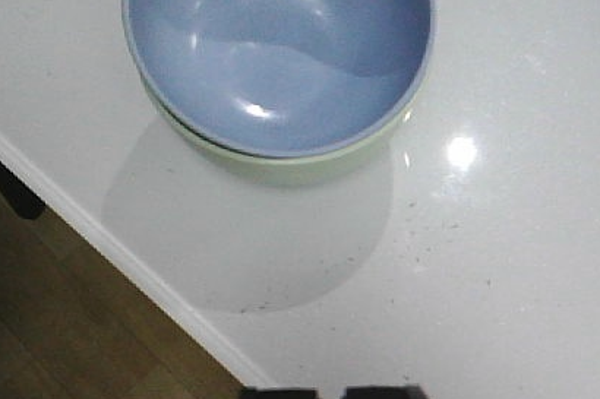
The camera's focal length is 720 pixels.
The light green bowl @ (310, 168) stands 5.6 cm high.
